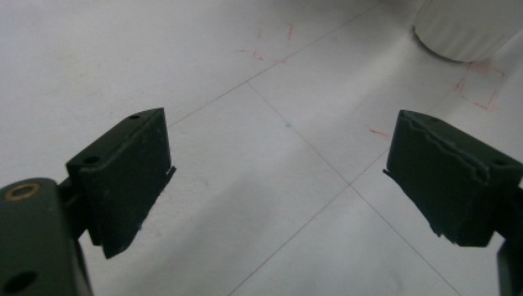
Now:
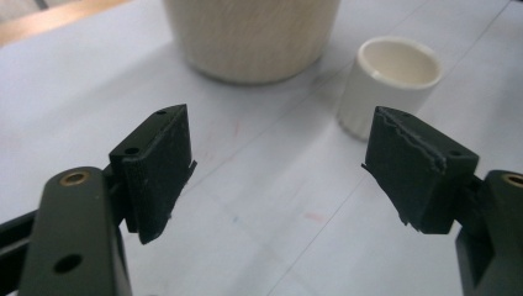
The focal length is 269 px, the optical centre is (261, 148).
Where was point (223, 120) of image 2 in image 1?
[275, 20]
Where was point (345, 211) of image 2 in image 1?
hidden
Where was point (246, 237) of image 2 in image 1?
[300, 145]
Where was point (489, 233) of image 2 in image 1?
on the gripper
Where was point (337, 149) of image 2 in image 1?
[409, 66]
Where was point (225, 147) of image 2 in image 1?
[276, 49]
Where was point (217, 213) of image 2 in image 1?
[267, 117]
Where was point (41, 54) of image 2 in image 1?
out of view
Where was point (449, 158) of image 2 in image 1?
on the gripper
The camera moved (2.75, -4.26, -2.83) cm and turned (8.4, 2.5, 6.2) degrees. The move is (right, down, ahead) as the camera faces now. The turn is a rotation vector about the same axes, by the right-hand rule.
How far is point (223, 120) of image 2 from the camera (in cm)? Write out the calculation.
In image 1: (275, 20)
Lens distortion: small
Corrected for the turn = (275, 20) rotated by (-8.4, -2.5, -6.2) degrees = (252, 65)
Disparity in y = 65 - 120 = -55 px
Pixels from centre = 65 - 148 = -83 px
Depth = (focal length * move down - pixels from centre * move ahead) / disparity = (269 * (-4.26) - (-83) * (-2.83)) / (-55) = (-1145.94 - 234.89) / (-55) = -1380.83 / (-55) = 25.1 cm
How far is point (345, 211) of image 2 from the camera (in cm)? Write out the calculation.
In image 1: hidden, so can't triangulate
Estimated depth: about 20.0 cm
